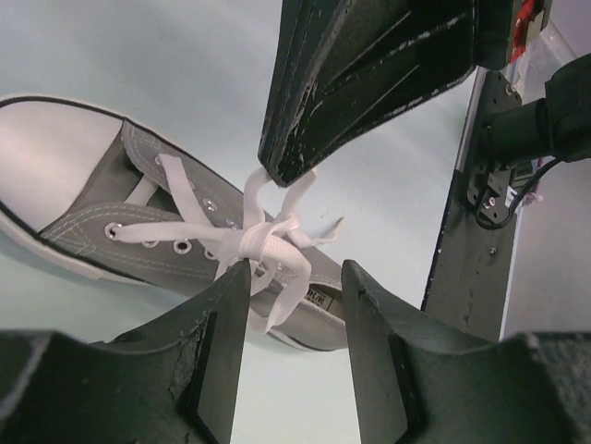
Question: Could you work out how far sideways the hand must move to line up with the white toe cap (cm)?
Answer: 11.4cm left.

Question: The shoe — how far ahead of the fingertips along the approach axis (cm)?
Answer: 4.0cm.

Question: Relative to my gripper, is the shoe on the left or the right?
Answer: Left.

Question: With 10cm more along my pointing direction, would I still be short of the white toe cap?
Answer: No.

